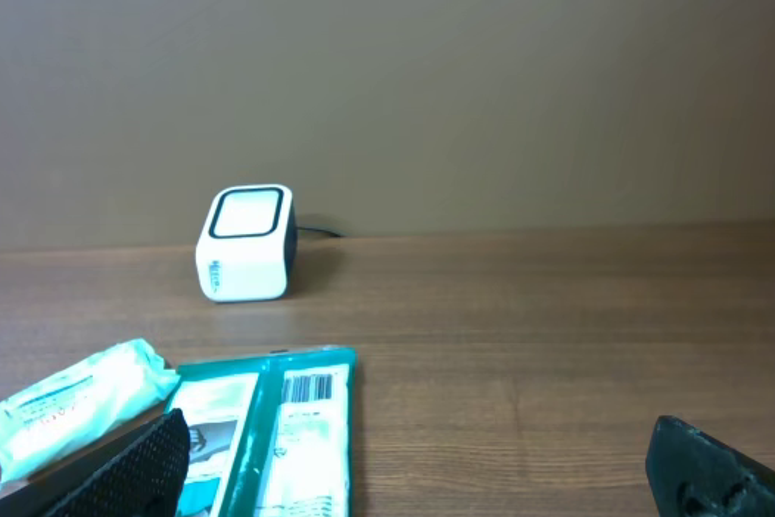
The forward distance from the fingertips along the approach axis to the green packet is 19 cm.
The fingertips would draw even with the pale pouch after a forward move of 18 cm.
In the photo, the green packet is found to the left of the gripper.
